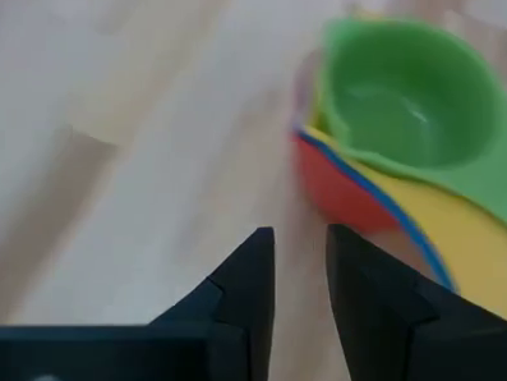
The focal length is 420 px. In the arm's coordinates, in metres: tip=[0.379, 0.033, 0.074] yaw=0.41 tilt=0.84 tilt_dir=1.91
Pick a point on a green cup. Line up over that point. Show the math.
Green cup: pixel (402, 99)
Where the gripper would land: (269, 304)
Error right in the image ≈ 0.060 m
Error up in the image ≈ 0.087 m
Image right, in the arm's axes = (cos(yaw), sin(yaw)) = (cos(0.41), sin(0.41)) = (0.917, 0.399)
Image up, in the arm's axes = (-sin(yaw), cos(yaw)) = (-0.399, 0.917)
Move = error right × image right + error up × image up = 0.060 × (0.917, 0.399) + 0.087 × (-0.399, 0.917) = (0.020, 0.104) m
Target = tip + move = (0.379, 0.033) + (0.020, 0.104) = (0.399, 0.137) m
Length of the move = √(0.020² + 0.104²) = 0.106 m
Lined up already (within 0.02 m)? 0.106 ≥ 0.02, so no
